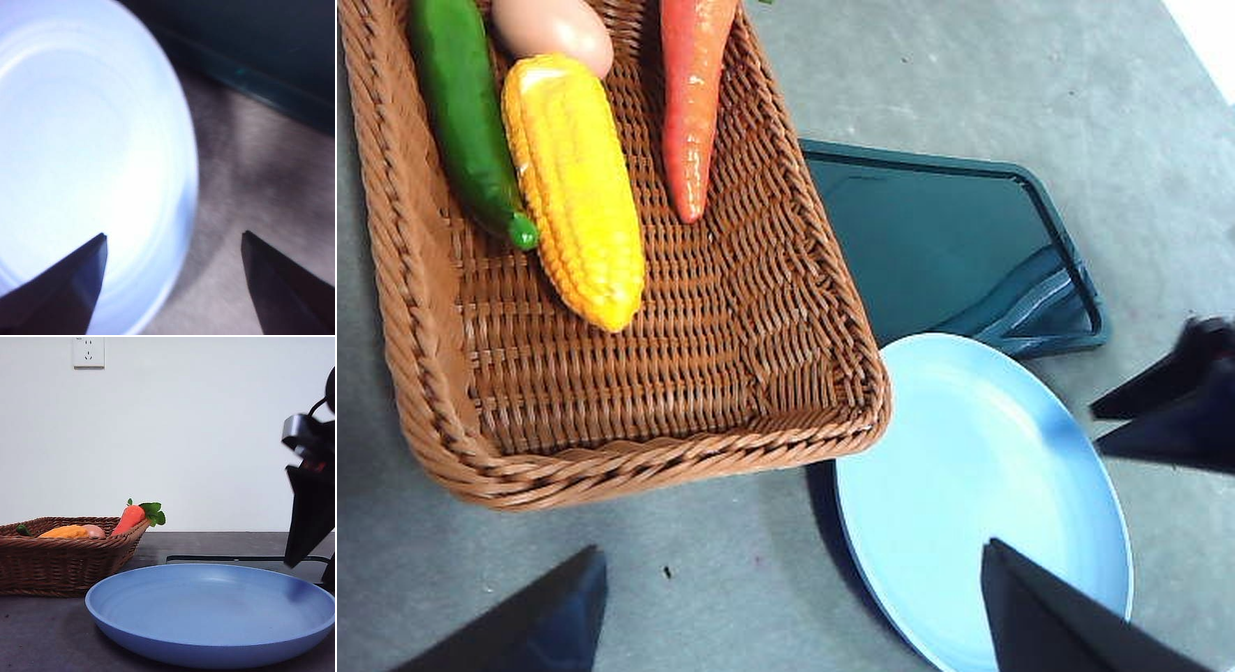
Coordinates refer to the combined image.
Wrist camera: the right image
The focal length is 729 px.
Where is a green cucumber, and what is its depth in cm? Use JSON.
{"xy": [468, 113], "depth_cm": 31.3}
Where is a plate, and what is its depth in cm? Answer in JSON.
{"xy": [978, 501], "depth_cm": 41.8}
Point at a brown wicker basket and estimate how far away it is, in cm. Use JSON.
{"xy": [755, 344], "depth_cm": 36.5}
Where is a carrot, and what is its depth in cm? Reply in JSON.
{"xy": [692, 97], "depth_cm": 37.3}
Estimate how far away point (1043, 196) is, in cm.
59.3
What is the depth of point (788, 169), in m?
0.370
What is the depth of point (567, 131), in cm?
31.0
